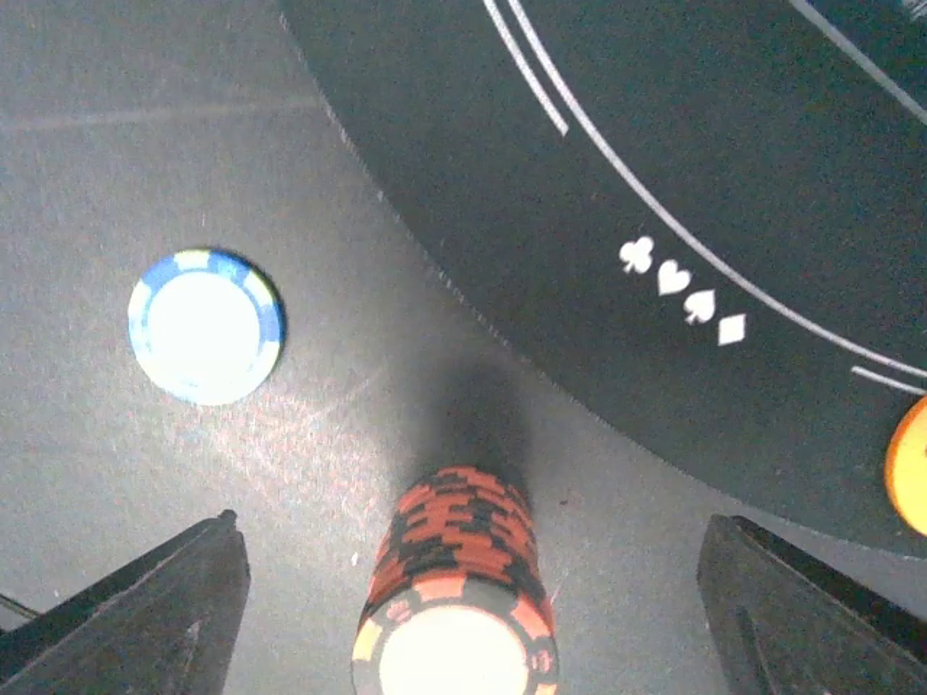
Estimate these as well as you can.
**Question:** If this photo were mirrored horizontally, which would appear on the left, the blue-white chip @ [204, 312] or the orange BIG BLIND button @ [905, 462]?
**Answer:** the orange BIG BLIND button

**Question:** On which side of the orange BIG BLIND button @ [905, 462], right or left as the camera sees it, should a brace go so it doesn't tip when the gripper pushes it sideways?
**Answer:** right

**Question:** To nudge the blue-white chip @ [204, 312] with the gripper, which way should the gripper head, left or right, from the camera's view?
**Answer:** left

